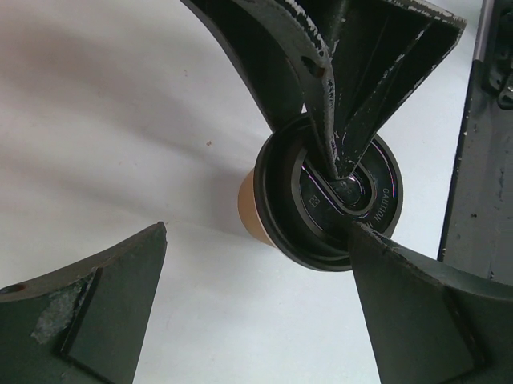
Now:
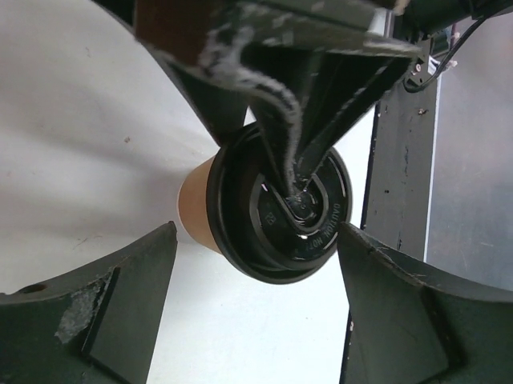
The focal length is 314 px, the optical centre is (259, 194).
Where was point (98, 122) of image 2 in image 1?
[186, 127]
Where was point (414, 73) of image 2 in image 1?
[511, 90]
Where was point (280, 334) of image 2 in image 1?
[338, 347]
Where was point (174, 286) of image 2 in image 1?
[235, 277]
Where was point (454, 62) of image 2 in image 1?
out of view
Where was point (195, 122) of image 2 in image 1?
[268, 131]
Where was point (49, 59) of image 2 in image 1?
[156, 78]
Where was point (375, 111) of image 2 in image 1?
[460, 129]
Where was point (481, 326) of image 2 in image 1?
on the gripper
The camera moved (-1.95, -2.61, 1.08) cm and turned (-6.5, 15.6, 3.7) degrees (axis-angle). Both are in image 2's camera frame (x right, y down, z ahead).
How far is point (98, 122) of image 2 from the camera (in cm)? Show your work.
In image 1: (186, 127)
Lens distortion: small
Without the rotation = (186, 127) rotated by (6.5, -15.6, -3.7) degrees = (76, 87)
Disparity in y = 87 - 122 = -35 px
Pixels from centre = 87 - 194 = -107 px
Depth = (focal length · move down - pixels from centre · move ahead) / disparity = (314 · (-2.61) - (-107) · 1.08) / (-35) = (-819.54 - (-115.56)) / (-35) = -703.98 / (-35) = 20.1 cm
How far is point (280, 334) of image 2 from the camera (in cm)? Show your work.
In image 1: (338, 347)
Lens distortion: small
Without the rotation = (338, 347) rotated by (6.5, -15.6, -3.7) degrees = (257, 299)
Disparity in y = 299 - 334 = -35 px
Pixels from centre = 299 - 194 = 105 px
Depth = (focal length · move down - pixels from centre · move ahead) / disparity = (314 · (-2.61) - 105 · 1.08) / (-35) = (-819.54 - 113.4) / (-35) = -932.94 / (-35) = 26.7 cm
